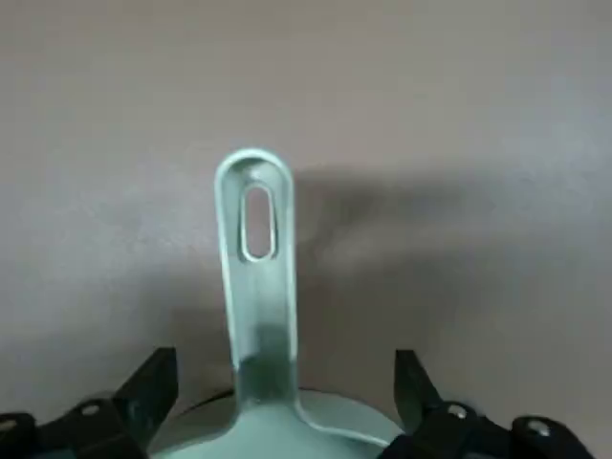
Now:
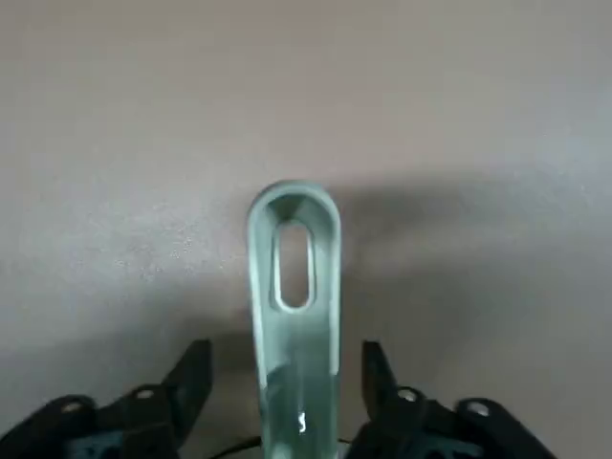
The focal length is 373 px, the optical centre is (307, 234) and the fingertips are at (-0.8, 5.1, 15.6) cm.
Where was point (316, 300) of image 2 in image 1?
[277, 253]
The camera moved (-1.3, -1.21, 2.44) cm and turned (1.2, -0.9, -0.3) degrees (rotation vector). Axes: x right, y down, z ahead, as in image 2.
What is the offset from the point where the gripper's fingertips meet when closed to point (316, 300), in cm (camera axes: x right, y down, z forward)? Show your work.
Match in image 1: (277, 253)
Lens distortion: small
Corrected for the turn = (277, 253) rotated by (-1.2, 0.9, 0.3) degrees = (283, 261)
Disparity in y = 261 - 300 = -39 px
Pixels from centre = 261 - 234 = 27 px
Depth = (focal length * move down - pixels from centre * move ahead) / disparity = (373 * (-1.21) - 27 * 2.44) / (-39) = (-451.33 - 65.88) / (-39) = -517.21 / (-39) = 13.3 cm
Right of the camera = (x - centre x) * depth / focal length = (316 - 307) * 13.3 / 373 = 0.3 cm
Down from the camera = (y - centre y) * depth / focal length = (300 - 234) * 13.3 / 373 = 2.4 cm
Offset = (right, down, depth) - fingertips = (0.3, 2.4, 13.3) - (-0.8, 5.1, 15.6) = (1.1, -2.7, -2.3) cm
Between the fingers? no
